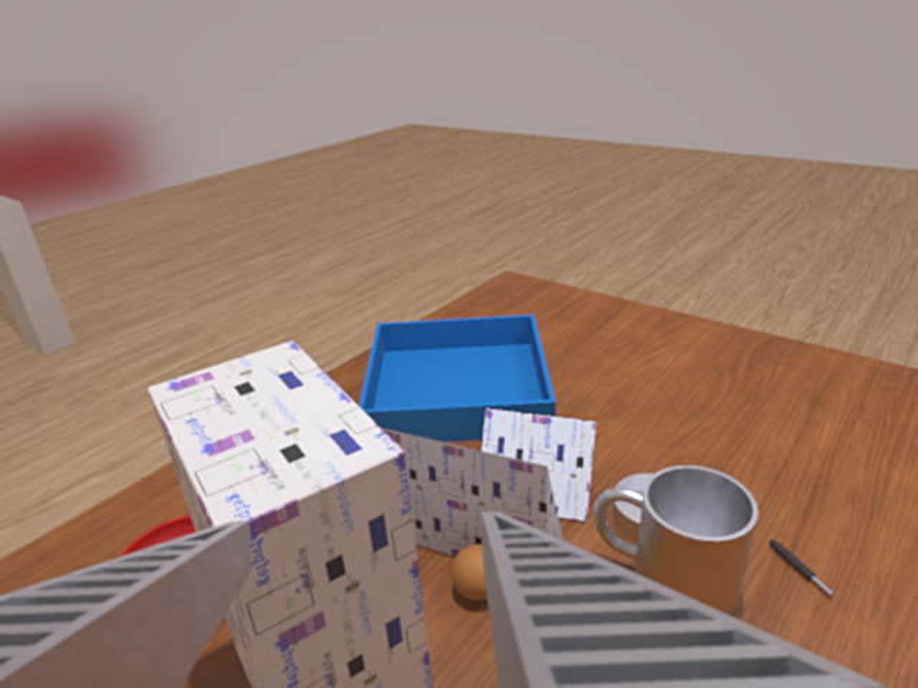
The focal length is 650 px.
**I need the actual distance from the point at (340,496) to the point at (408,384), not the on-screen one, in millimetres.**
about 483 millimeters

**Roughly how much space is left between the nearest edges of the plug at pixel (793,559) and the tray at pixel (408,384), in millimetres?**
about 219 millimeters

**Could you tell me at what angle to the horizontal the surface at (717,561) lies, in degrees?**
about 90 deg

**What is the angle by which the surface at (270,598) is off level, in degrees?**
about 90 deg

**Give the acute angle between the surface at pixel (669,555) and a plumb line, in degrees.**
about 0 deg

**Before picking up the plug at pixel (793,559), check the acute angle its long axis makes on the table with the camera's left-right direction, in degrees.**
about 68 deg

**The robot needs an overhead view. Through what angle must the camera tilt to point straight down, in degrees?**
about 61 deg

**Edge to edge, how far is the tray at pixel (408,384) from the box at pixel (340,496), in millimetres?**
about 189 millimeters

